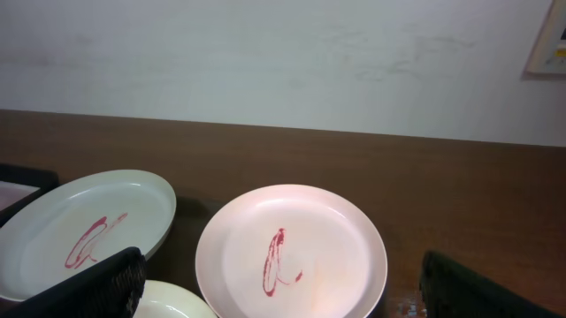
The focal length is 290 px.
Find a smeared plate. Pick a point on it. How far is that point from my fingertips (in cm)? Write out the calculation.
Where the fingertips would meet: at (279, 263), depth ≈ 9.5 cm
Smeared plate: at (292, 259), depth ≈ 31.4 cm
Ahead = object depth − fingertip depth = 31.4 − 9.5 = 21.9 cm
Right of the fingertips ≈ 1.3 cm
Down from the fingertips ≈ 7.6 cm
Total distance = √(ahead² + right² + down²) = √(21.9² + 1.3² + 7.6²) = 23.2 cm
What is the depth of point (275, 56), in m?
0.581
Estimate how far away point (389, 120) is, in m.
0.610
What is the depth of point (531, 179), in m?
0.472
